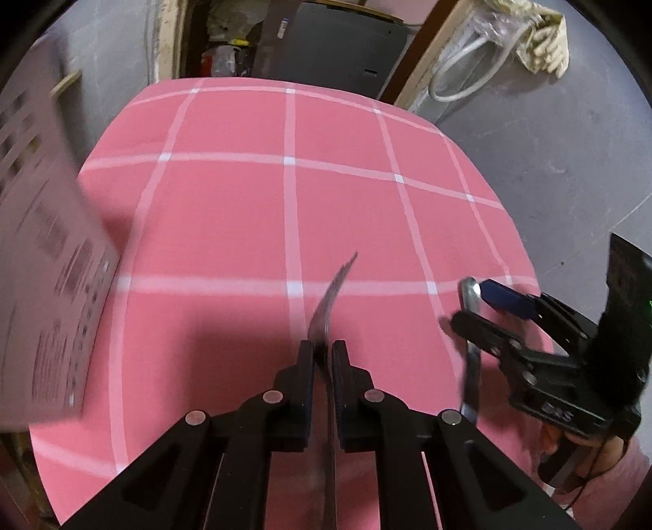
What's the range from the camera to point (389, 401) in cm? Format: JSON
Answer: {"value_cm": 7.6}
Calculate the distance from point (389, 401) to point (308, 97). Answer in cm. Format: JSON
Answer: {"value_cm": 27.6}
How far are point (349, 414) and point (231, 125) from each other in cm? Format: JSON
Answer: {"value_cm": 22.4}
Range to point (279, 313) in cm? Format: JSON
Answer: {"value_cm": 13.5}
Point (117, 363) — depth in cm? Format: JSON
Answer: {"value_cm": 9.5}
